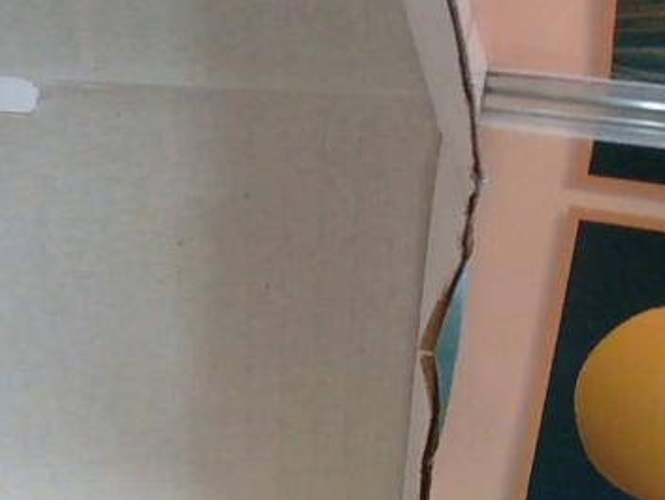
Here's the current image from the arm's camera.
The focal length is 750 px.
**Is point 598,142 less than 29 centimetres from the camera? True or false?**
false

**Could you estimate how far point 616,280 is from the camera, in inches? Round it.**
26 inches

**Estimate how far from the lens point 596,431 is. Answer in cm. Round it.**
64 centimetres

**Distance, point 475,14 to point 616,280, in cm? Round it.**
27 centimetres

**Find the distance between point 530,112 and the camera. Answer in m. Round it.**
0.70 metres

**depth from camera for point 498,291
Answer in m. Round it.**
0.69 metres

